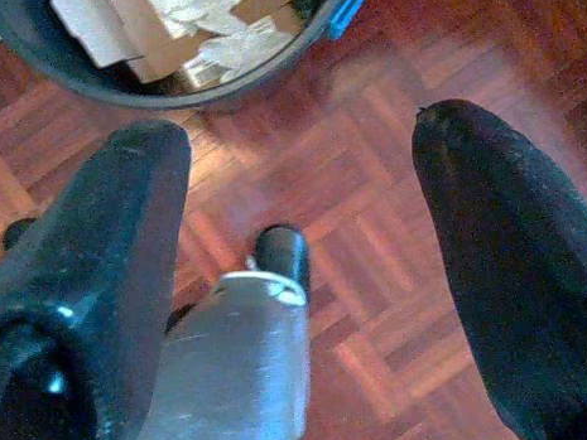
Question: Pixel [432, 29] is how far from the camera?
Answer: ~62.0 cm.

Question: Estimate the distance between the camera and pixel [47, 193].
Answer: ~64.7 cm.

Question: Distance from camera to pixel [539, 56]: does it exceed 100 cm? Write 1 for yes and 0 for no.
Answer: 0

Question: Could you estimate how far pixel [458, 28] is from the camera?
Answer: ~62.0 cm.

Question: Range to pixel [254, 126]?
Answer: ~63.2 cm.

